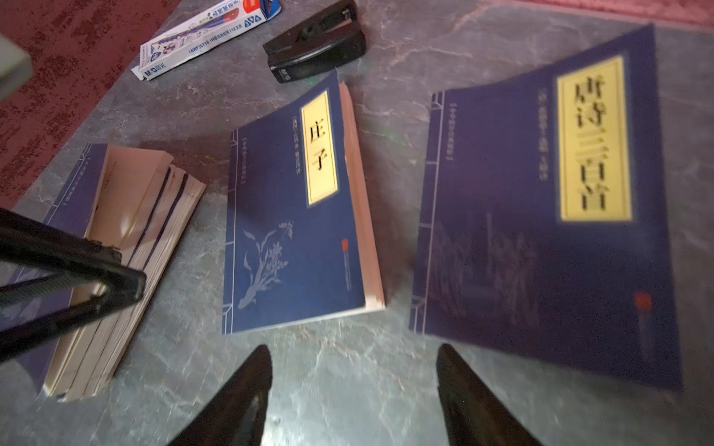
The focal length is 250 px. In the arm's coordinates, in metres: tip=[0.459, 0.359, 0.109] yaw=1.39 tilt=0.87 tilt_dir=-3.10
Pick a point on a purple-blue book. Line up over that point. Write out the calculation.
Purple-blue book: pixel (542, 231)
Spot straight below the gripper: (386, 346)
Error right in the picture ≈ 0.107 m
Error up in the picture ≈ 0.067 m
Picture right, in the arm's axes = (cos(yaw), sin(yaw)) = (cos(1.39), sin(1.39)) = (0.180, 0.984)
Picture up, in the arm's axes = (-sin(yaw), cos(yaw)) = (-0.984, 0.180)
Move = error right × picture right + error up × picture up = 0.107 × (0.180, 0.984) + 0.067 × (-0.984, 0.180) = (-0.047, 0.117) m
Goal = tip + move = (0.459, 0.359) + (-0.047, 0.117) = (0.412, 0.476) m
Distance to move = √((-0.047)² + 0.117²) = 0.126 m
Lined up already (within 0.02 m)? 0.126 ≥ 0.02, so no
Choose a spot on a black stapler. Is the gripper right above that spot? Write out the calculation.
Black stapler: pixel (317, 41)
Spot straight below the gripper: (386, 346)
Error right in the picture ≈ -0.055 m
Error up in the picture ≈ 0.261 m
Picture right, in the arm's axes = (cos(yaw), sin(yaw)) = (cos(1.39), sin(1.39)) = (0.180, 0.984)
Picture up, in the arm's axes = (-sin(yaw), cos(yaw)) = (-0.984, 0.180)
Move = error right × picture right + error up × picture up = -0.055 × (0.180, 0.984) + 0.261 × (-0.984, 0.180) = (-0.267, -0.007) m
Goal = tip + move = (0.459, 0.359) + (-0.267, -0.007) = (0.192, 0.352) m
Distance to move = √((-0.267)² + (-0.007)²) = 0.267 m
Lined up (within 0.02 m)? 0.267 ≥ 0.02, so no
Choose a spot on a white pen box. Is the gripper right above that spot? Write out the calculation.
White pen box: pixel (205, 38)
Spot straight below the gripper: (386, 346)
Error right in the picture ≈ -0.214 m
Error up in the picture ≈ 0.332 m
Picture right, in the arm's axes = (cos(yaw), sin(yaw)) = (cos(1.39), sin(1.39)) = (0.180, 0.984)
Picture up, in the arm's axes = (-sin(yaw), cos(yaw)) = (-0.984, 0.180)
Move = error right × picture right + error up × picture up = -0.214 × (0.180, 0.984) + 0.332 × (-0.984, 0.180) = (-0.365, -0.151) m
Goal = tip + move = (0.459, 0.359) + (-0.365, -0.151) = (0.094, 0.208) m
Distance to move = √((-0.365)² + (-0.151)²) = 0.395 m
Lined up (within 0.02 m)? 0.395 ≥ 0.02, so no
